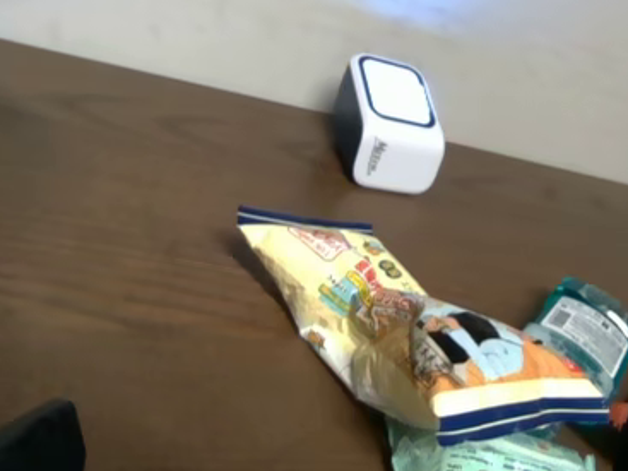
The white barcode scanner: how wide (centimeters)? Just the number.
10.4
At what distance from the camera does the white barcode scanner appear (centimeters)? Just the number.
49.0
